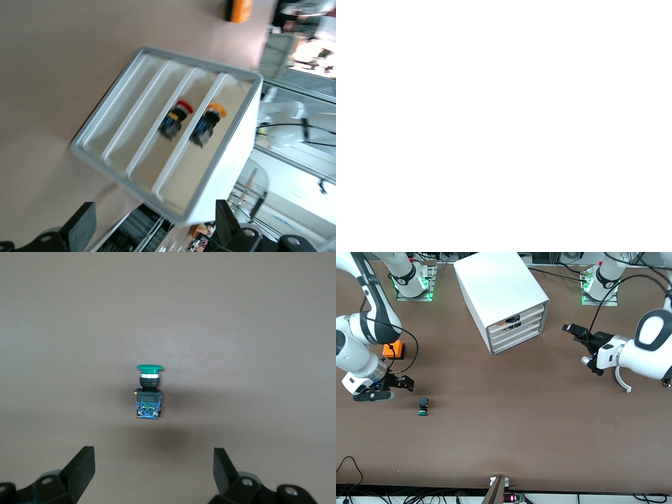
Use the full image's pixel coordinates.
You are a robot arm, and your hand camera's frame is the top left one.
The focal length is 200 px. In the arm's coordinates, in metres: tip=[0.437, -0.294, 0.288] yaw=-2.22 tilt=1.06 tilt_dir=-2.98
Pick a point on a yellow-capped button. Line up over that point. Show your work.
Yellow-capped button: pixel (207, 123)
Spot straight below the gripper: (5, 92)
Error right in the image ≈ 0.194 m
Error up in the image ≈ -0.074 m
Image right, in the arm's axes = (cos(yaw), sin(yaw)) = (cos(-2.22), sin(-2.22)) = (-0.605, -0.797)
Image up, in the arm's axes = (-sin(yaw), cos(yaw)) = (0.797, -0.605)
Move = error right × image right + error up × image up = 0.194 × (-0.605, -0.797) + (-0.074) × (0.797, -0.605) = (-0.176, -0.110) m
Goal = tip + move = (0.437, -0.294) + (-0.176, -0.110) = (0.261, -0.404) m
Distance to move = √((-0.176)² + (-0.110)²) = 0.208 m
Lined up already (within 0.02 m)? 0.208 ≥ 0.02, so no
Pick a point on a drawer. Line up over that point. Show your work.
Drawer: pixel (148, 116)
Spot straight below the gripper: (5, 92)
Error right in the image ≈ 0.177 m
Error up in the image ≈ -0.104 m
Image right, in the arm's axes = (cos(yaw), sin(yaw)) = (cos(-2.22), sin(-2.22)) = (-0.605, -0.797)
Image up, in the arm's axes = (-sin(yaw), cos(yaw)) = (0.797, -0.605)
Move = error right × image right + error up × image up = 0.177 × (-0.605, -0.797) + (-0.104) × (0.797, -0.605) = (-0.190, -0.078) m
Goal = tip + move = (0.437, -0.294) + (-0.190, -0.078) = (0.247, -0.372) m
Distance to move = √((-0.190)² + (-0.078)²) = 0.205 m
Lined up already (within 0.02 m)? 0.205 ≥ 0.02, so no
